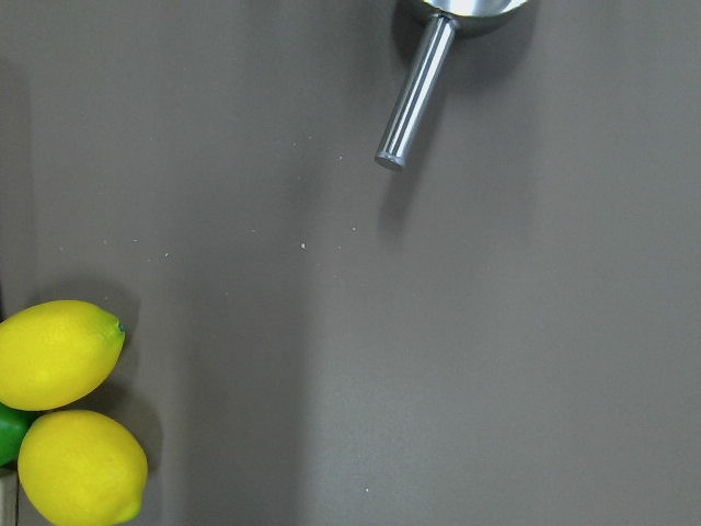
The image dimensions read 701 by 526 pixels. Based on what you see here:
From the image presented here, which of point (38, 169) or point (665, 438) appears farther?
point (38, 169)

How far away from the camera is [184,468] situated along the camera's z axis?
1.187 ft

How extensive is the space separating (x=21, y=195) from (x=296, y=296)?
213mm

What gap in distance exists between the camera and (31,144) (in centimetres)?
36.5

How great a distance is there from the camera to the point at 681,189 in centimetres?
33.8

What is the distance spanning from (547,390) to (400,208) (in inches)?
6.30

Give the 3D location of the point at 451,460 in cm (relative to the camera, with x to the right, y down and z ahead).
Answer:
(6.9, 13.8, 35.1)

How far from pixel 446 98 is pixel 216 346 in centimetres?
23.6

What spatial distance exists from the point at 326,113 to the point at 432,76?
0.08 metres

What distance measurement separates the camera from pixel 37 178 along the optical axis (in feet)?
1.20

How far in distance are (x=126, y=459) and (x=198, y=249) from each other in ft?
0.47

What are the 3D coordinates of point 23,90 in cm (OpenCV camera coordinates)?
(-23.7, -12.4, 36.4)

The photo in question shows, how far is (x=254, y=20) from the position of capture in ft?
1.16

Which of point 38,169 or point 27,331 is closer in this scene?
point 27,331

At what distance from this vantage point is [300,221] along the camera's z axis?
13.93 inches

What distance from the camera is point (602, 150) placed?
1.117 feet

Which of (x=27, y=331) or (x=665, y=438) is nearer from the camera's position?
(x=27, y=331)

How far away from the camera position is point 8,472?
0.36 m

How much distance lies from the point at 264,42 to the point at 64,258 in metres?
0.21

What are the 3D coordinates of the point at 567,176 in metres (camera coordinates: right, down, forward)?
(0.146, -0.057, 0.342)

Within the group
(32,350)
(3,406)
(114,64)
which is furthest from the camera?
(114,64)

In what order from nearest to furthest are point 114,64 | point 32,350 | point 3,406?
point 32,350, point 3,406, point 114,64

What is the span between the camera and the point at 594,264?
0.34 meters
